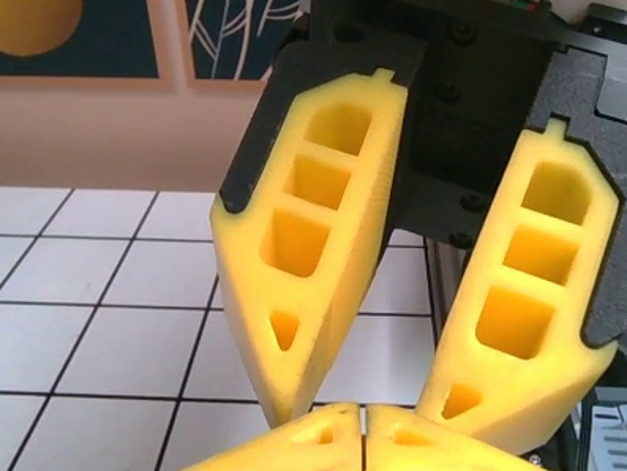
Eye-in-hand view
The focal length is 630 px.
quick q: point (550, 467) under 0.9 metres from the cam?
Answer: yep
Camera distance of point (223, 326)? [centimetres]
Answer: roughly 54.8 centimetres
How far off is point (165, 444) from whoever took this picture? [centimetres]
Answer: roughly 45.2 centimetres
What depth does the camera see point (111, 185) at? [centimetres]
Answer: roughly 80.4 centimetres
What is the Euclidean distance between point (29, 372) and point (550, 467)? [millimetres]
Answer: roughly 399 millimetres
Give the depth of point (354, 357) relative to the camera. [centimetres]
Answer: roughly 51.2 centimetres
